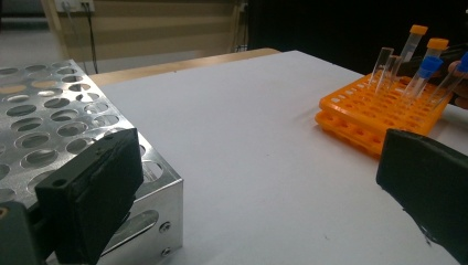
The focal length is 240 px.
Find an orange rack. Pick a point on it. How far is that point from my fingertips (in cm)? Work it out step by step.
Where the fingertips would meet: pixel (255, 136), depth ≈ 11.2 cm
Orange rack: pixel (361, 112), depth ≈ 30.7 cm
Ahead = object depth − fingertip depth = 30.7 − 11.2 = 19.5 cm
Right of the fingertips ≈ 15.4 cm
Down from the fingertips ≈ -2.8 cm
Straight-line distance = √(ahead² + right² + down²) = √(19.5² + 15.4² + (-2.8)²) = 25.0 cm
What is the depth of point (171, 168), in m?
0.156
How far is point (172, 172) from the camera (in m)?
0.153
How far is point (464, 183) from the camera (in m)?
0.062
